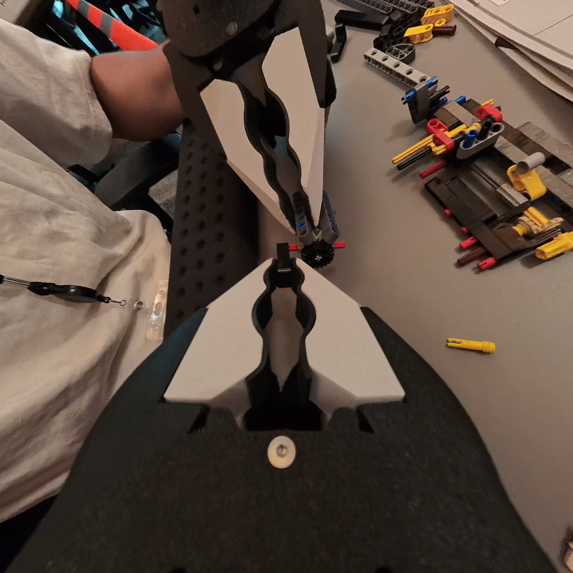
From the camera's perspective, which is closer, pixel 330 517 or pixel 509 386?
pixel 330 517

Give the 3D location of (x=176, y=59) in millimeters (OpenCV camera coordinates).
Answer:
(-66, -136, 144)

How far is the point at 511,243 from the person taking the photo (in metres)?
0.134

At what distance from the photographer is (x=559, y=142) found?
0.453 ft

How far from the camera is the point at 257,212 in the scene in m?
0.238

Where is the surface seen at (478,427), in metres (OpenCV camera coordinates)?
(0.100, 0.073, 0.125)

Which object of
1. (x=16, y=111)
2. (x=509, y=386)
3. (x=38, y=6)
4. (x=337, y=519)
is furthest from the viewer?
(x=38, y=6)

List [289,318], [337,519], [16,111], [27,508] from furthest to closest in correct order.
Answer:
1. [16,111]
2. [27,508]
3. [289,318]
4. [337,519]

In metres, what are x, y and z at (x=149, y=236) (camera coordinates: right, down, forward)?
(-0.200, -0.074, 0.352)

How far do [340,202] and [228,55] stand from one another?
119 millimetres

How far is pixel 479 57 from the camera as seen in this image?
7.15 inches

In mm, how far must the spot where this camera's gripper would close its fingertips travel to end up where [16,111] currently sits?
344

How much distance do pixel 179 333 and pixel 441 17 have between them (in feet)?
1.030

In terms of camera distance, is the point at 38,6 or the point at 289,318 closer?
the point at 289,318

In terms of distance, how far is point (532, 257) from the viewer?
13.5cm

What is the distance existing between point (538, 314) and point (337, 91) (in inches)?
9.73

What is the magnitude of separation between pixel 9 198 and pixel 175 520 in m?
0.310

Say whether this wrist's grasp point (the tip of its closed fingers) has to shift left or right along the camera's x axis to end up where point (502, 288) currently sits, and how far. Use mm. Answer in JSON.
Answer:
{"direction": "right", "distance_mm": 124}

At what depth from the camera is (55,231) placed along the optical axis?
238 mm

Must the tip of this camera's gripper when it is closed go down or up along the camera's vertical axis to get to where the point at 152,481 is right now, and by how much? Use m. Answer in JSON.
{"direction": "down", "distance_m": 0.052}

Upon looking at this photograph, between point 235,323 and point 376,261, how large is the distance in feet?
0.405

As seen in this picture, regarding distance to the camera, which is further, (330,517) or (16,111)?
(16,111)

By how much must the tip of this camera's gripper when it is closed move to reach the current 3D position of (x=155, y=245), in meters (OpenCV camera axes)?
(-0.180, -0.042, 0.180)

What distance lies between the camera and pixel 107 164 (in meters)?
2.051

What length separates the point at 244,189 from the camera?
0.235 metres

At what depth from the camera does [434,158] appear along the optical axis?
175mm

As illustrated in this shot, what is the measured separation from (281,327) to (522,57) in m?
0.256
